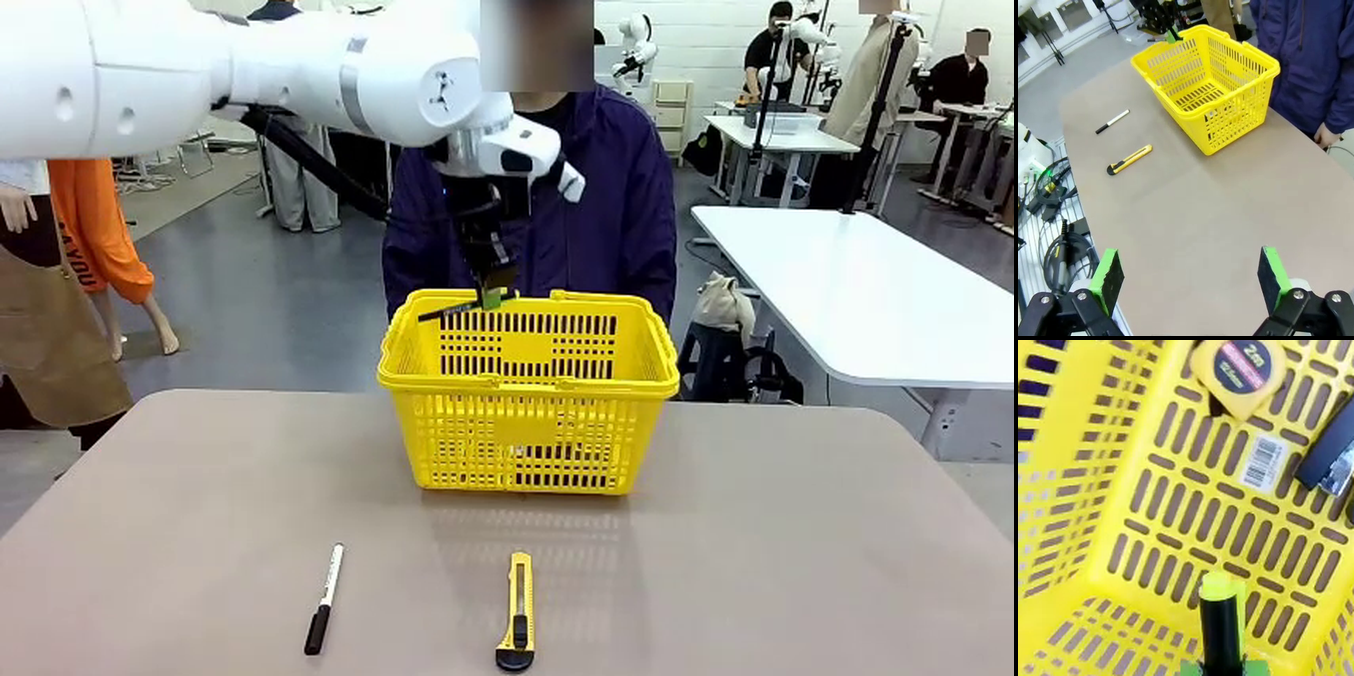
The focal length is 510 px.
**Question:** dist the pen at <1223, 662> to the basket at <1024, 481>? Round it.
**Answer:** 17 cm

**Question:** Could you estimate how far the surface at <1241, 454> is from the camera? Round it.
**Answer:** 37 cm

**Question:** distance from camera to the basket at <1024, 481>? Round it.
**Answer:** 26 cm

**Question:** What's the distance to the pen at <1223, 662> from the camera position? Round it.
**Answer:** 13 cm

